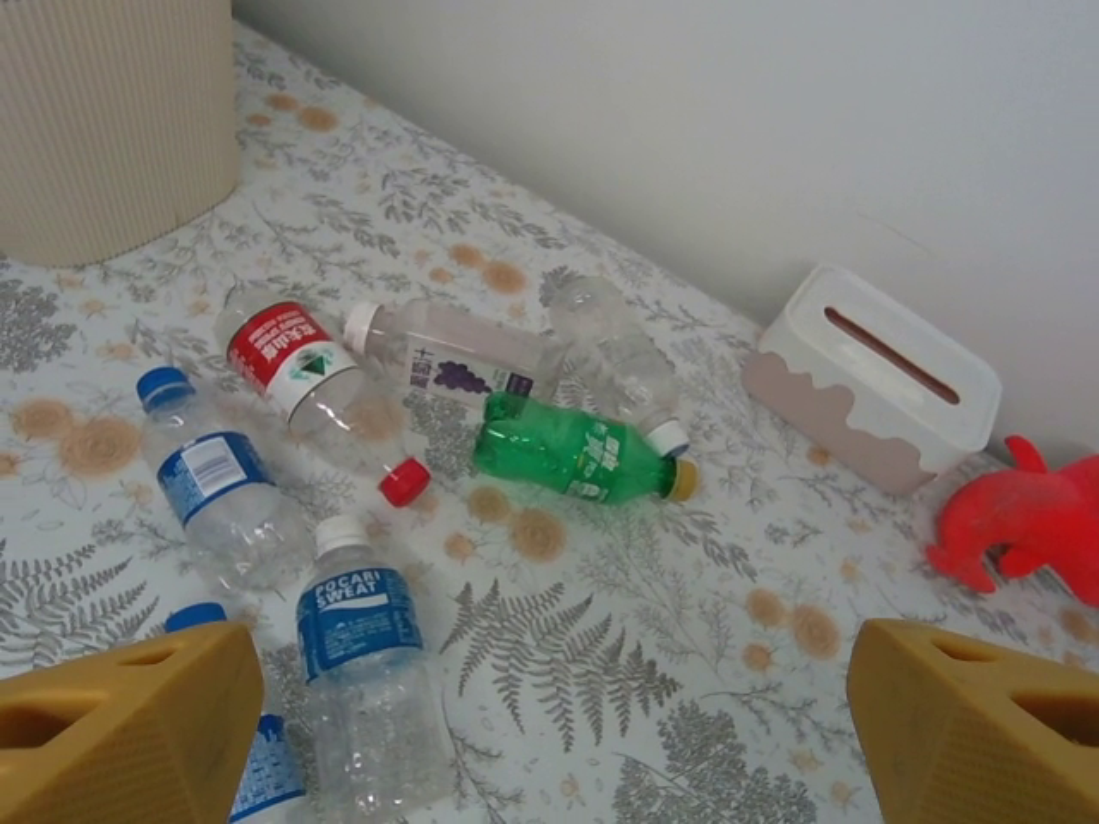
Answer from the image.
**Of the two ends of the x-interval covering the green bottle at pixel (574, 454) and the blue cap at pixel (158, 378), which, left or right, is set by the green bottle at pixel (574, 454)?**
Right.

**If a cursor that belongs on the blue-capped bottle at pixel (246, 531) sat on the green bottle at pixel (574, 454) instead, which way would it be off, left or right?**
Right.

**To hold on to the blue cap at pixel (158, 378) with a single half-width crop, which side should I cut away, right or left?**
Right.

